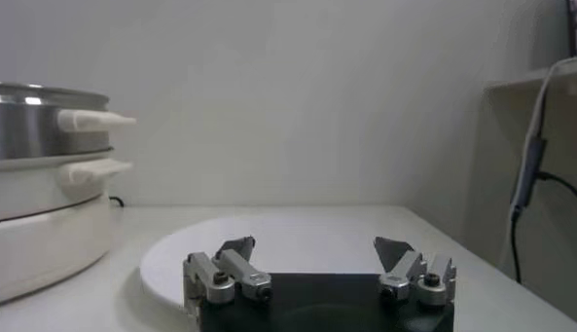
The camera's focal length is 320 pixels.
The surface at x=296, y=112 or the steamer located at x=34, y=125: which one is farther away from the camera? The surface at x=296, y=112
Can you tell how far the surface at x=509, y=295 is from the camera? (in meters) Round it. 0.34 m
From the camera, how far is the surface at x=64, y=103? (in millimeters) 362 mm
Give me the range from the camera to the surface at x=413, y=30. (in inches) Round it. 28 in
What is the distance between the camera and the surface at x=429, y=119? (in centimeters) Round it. 75 cm
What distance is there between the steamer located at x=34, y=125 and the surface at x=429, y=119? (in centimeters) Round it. 73 cm
